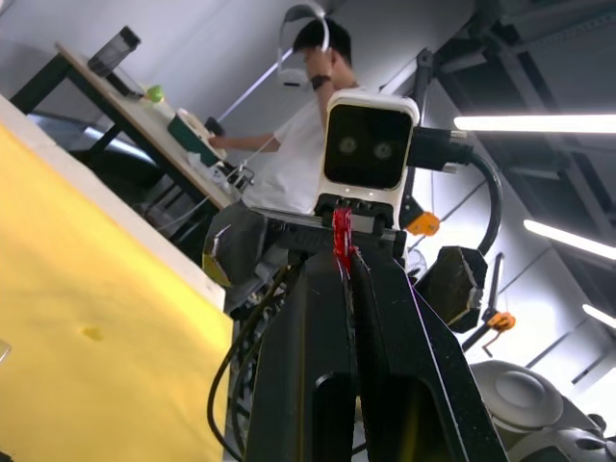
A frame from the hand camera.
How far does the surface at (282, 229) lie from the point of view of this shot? Close to 171 mm.
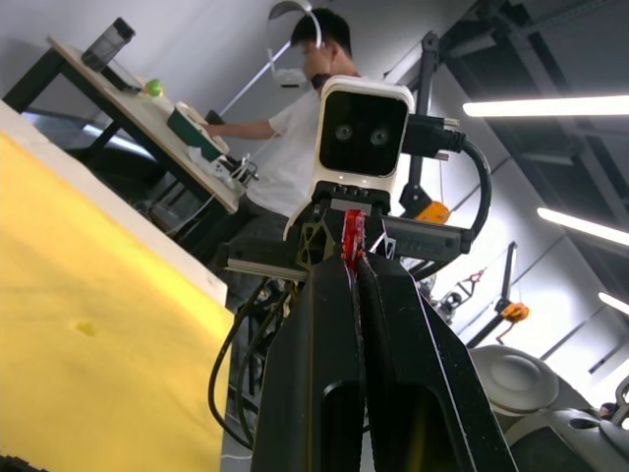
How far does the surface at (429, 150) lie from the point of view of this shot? Close to 205 mm.
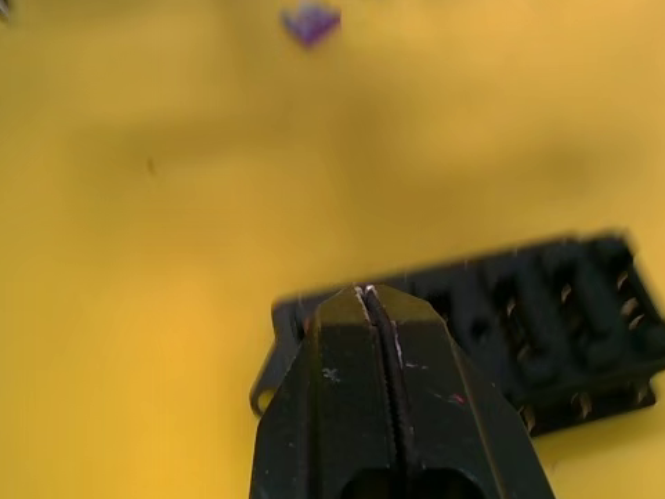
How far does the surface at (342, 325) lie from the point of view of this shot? Close to 76 mm.
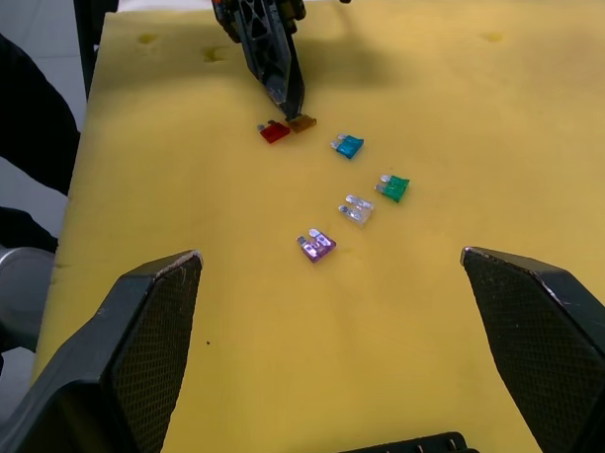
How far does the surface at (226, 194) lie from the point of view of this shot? Close to 248 mm.
